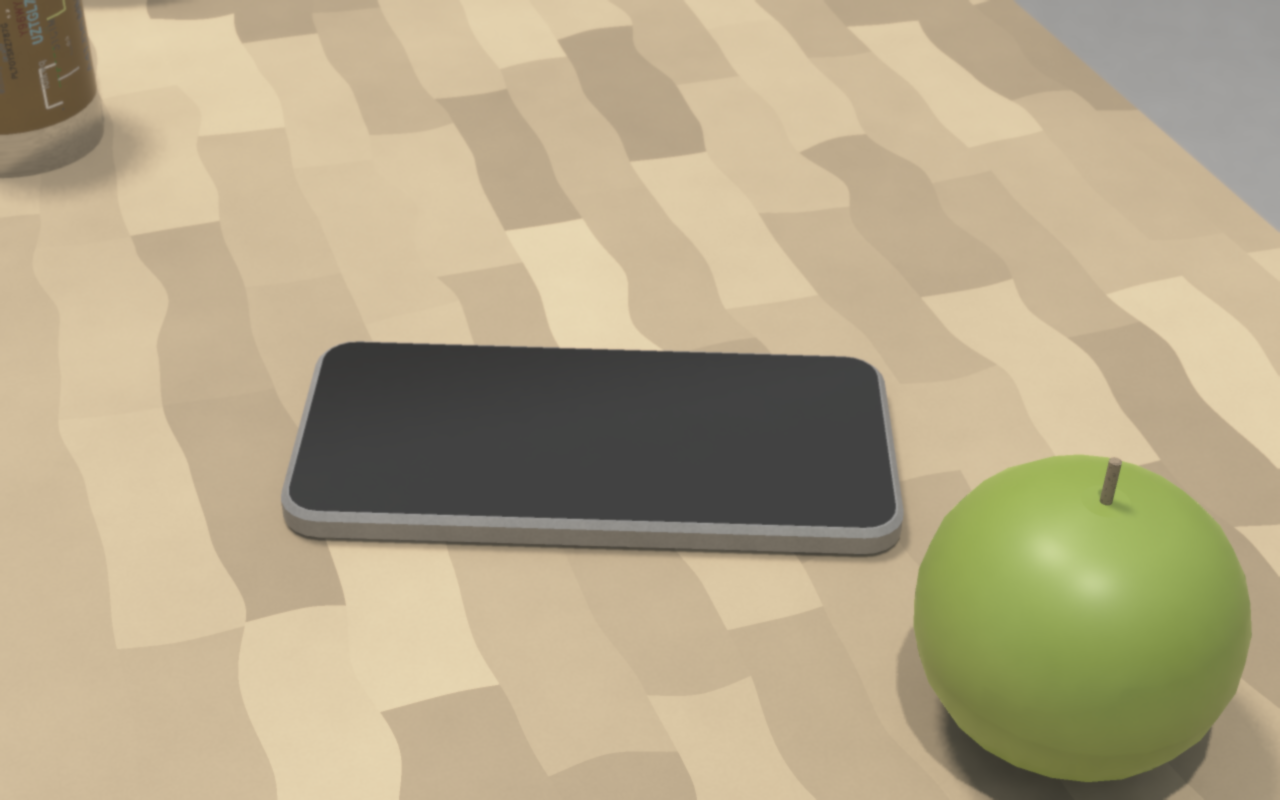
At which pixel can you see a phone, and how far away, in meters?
(595, 449), 0.453 meters

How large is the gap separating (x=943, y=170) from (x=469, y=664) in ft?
0.845

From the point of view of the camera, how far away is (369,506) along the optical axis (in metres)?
0.434

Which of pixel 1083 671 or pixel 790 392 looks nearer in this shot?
pixel 1083 671

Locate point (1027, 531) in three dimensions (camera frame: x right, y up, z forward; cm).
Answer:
(7.5, -2.6, 35.6)

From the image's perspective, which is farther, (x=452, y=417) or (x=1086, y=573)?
(x=452, y=417)

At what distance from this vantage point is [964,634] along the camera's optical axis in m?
0.357

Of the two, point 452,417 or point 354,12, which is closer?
point 452,417

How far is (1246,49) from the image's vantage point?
209.4cm

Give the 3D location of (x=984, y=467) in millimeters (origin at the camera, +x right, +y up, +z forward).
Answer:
(87, -17, 464)

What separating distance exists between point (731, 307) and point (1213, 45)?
1.746 m

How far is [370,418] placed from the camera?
18.12 inches

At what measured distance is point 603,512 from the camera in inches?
17.08

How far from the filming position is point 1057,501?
0.359 metres

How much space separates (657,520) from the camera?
1.418 feet

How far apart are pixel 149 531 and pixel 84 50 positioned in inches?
7.69

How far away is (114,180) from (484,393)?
0.551 feet

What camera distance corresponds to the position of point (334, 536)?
434mm
